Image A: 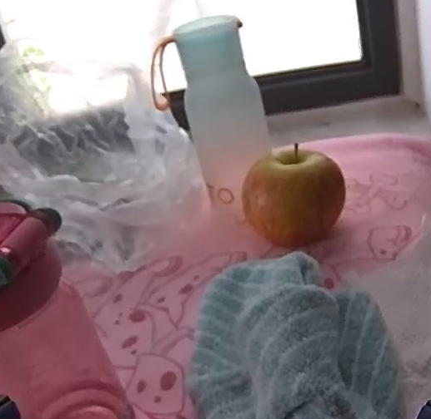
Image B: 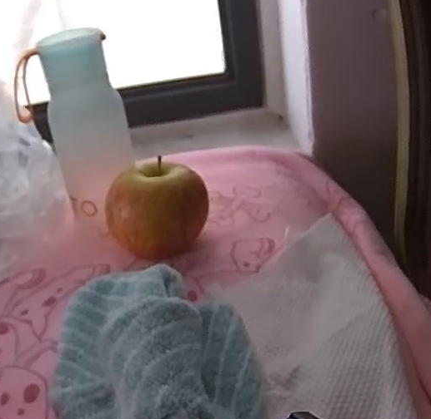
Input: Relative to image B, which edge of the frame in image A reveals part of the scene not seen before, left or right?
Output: left
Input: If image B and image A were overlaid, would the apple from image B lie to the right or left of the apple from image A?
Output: left
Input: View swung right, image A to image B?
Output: yes
